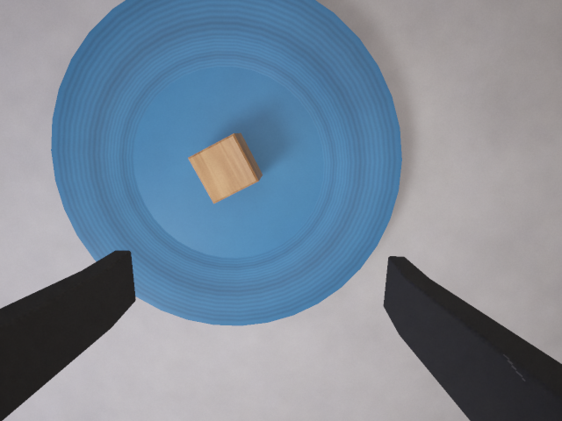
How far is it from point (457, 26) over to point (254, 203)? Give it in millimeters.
173 mm
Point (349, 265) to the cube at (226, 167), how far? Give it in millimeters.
109 mm
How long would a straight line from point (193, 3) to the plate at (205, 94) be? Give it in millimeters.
51 mm
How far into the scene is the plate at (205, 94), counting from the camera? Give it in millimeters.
218 mm
